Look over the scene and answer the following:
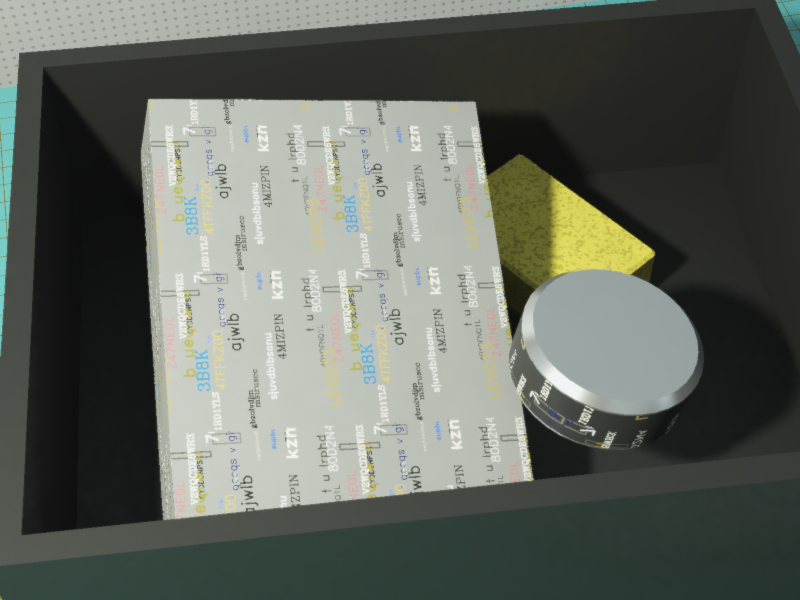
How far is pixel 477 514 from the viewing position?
57.4cm

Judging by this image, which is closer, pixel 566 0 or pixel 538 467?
pixel 538 467

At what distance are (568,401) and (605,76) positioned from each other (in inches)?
9.31

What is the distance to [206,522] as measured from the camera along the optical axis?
0.571 meters

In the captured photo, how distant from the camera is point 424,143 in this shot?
0.707m

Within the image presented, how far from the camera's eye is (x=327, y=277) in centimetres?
66.9

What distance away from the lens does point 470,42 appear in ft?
2.499

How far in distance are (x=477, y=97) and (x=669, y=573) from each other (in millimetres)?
291

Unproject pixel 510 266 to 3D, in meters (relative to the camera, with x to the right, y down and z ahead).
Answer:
(0.058, -0.018, 0.758)

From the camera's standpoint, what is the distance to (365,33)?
2.476 feet

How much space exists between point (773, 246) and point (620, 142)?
4.46 inches

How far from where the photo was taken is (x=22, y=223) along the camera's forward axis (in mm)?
671

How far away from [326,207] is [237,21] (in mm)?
569

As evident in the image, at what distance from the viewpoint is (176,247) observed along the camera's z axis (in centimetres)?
65.8

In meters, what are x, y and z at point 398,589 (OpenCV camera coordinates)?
(-0.001, 0.123, 0.614)

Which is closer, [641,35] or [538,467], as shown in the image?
[538,467]

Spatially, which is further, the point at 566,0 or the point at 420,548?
the point at 566,0

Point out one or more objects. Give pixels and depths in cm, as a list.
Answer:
- box (324,304): 66.4 cm
